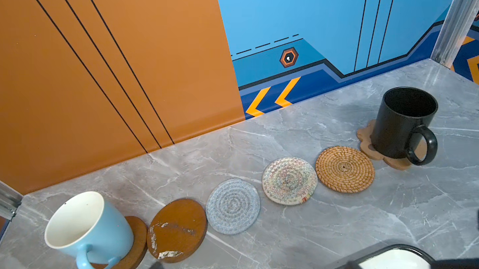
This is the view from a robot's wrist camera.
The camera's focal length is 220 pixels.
longest extent of the blue mug @ (89, 231) - 11.9 centimetres
measured distance the tan rattan coaster @ (345, 169) to the blue mug @ (89, 231) - 42.7 centimetres
depth reading for the blue mug @ (89, 231) - 30.3 centimetres
